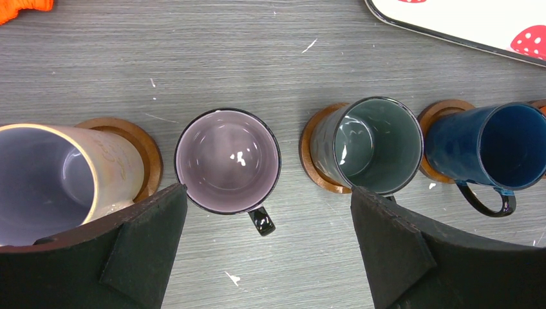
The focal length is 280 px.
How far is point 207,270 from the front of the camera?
1.060ft

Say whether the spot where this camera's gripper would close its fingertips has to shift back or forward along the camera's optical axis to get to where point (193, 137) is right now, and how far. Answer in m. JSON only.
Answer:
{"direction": "forward", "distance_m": 0.121}

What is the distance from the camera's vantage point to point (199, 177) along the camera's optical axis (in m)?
0.305

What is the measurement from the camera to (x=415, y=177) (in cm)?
36.1

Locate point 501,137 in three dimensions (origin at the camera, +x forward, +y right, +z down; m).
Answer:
(0.326, 0.271, -0.022)

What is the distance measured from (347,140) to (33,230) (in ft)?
1.021

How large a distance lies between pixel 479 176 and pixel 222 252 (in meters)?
0.290

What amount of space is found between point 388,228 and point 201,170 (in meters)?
0.241

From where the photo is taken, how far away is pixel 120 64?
0.989 feet

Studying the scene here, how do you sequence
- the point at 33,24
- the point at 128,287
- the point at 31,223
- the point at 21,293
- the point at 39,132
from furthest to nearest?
the point at 33,24
the point at 31,223
the point at 39,132
the point at 128,287
the point at 21,293

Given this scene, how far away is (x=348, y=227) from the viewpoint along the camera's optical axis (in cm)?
34.9

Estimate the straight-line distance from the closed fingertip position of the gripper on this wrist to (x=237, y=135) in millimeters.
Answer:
170

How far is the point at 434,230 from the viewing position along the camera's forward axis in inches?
3.29

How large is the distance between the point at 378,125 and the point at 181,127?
222mm

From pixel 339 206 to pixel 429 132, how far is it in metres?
0.148

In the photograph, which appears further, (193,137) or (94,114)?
(94,114)

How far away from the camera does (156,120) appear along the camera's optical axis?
30.9 centimetres

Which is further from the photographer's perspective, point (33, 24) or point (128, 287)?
point (33, 24)

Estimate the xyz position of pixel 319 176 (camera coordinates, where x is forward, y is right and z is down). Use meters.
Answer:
(0.331, 0.055, 0.023)

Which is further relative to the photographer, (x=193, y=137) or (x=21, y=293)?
(x=193, y=137)

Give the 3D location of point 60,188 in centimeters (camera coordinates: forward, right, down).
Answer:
(28.1, -21.7, 3.3)

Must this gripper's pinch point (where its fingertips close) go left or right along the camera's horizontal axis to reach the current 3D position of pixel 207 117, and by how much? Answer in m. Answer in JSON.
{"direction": "left", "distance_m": 0.051}

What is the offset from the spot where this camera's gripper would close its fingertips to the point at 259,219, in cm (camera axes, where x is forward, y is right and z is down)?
(9.7, -1.0, 3.8)

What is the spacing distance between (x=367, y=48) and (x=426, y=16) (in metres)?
0.090

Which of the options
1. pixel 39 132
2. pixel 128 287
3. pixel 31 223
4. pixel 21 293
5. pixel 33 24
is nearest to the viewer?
pixel 21 293

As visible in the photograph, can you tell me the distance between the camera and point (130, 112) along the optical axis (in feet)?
1.000

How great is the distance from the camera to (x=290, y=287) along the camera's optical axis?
34.0 cm
